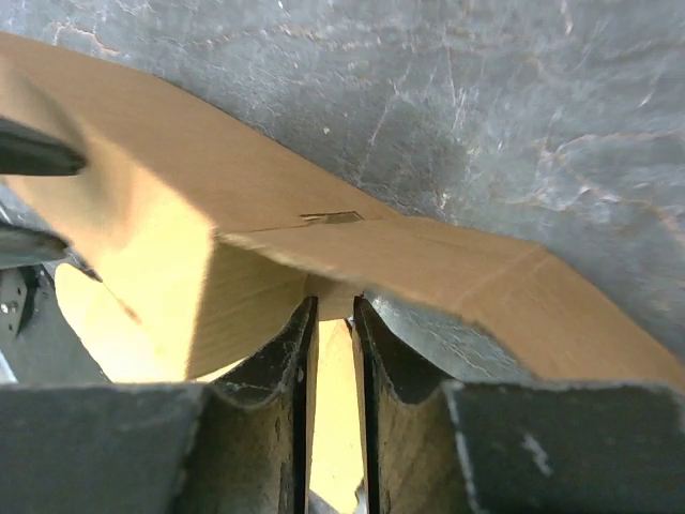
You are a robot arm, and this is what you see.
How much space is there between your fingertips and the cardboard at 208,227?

The cardboard at 208,227 is 0.069 m away.

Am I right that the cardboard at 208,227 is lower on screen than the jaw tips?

No.

